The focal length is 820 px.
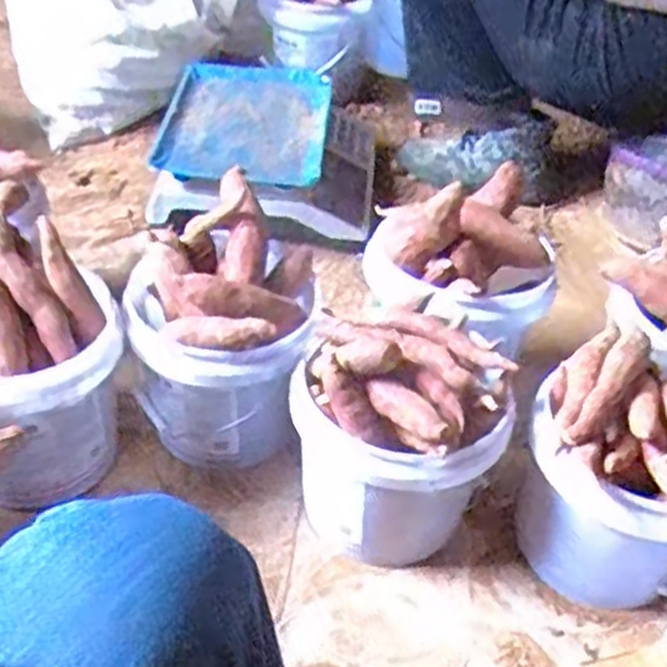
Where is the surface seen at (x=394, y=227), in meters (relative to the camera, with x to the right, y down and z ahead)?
(0.067, -0.116, 0.923)

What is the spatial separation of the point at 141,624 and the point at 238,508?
56.4 centimetres

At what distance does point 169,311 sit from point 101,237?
456mm

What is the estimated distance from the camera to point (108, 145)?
4.735 ft

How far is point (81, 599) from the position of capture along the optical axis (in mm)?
317

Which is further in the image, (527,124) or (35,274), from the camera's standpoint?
(527,124)

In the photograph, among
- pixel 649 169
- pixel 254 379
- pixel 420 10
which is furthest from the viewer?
pixel 420 10

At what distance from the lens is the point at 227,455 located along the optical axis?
0.906 m

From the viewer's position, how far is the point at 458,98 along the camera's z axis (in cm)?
145.3

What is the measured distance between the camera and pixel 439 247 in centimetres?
88.6

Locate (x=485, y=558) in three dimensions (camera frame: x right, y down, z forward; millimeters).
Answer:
(164, 243, 880)

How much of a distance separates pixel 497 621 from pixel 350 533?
172mm

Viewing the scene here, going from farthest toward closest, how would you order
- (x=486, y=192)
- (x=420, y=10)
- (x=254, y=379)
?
(x=420, y=10)
(x=486, y=192)
(x=254, y=379)

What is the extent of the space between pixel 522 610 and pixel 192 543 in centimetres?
58.2

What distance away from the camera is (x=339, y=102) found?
1.603m

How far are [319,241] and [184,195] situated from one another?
0.684 ft

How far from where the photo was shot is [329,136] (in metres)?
1.291

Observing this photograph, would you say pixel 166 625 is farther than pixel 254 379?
No

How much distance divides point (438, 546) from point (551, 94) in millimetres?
736

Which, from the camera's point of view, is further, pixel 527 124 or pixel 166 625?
pixel 527 124

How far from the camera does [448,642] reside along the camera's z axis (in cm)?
79.0

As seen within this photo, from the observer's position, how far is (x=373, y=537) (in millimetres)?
817

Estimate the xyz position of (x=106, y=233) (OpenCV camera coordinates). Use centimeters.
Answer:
(-34.8, -15.2, 126.0)
